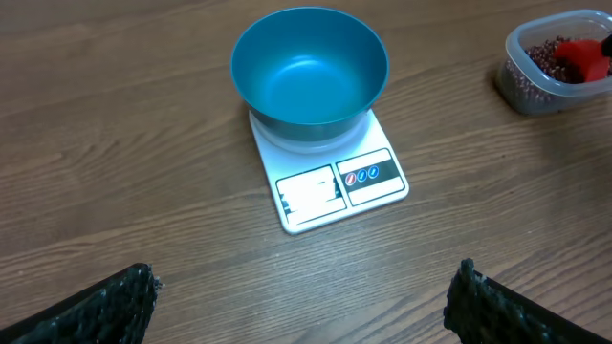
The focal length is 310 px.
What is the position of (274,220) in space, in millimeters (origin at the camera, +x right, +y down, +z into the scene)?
(-37, 54, 355)

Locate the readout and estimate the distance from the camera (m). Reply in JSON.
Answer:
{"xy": [311, 194], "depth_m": 0.350}

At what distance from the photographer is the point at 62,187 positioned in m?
0.37

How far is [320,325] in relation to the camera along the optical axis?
30.7cm

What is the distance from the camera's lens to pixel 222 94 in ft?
1.43

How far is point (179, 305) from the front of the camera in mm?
314

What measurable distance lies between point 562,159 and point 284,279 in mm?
383

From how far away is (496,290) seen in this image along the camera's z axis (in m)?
0.08

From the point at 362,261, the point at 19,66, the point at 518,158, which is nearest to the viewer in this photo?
the point at 362,261

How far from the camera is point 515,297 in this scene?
7.2 cm

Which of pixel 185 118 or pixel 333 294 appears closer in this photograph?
pixel 333 294

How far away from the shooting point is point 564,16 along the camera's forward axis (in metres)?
0.40

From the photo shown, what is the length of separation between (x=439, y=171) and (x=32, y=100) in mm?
557

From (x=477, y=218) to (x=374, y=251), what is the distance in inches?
5.13

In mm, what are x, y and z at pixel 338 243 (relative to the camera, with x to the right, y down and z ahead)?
(35, 78, 344)

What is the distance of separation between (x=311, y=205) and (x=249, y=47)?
192 millimetres

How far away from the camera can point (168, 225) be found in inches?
13.80

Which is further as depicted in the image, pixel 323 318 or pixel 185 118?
pixel 185 118

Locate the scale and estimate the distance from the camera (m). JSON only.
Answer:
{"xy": [331, 143], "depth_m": 0.353}
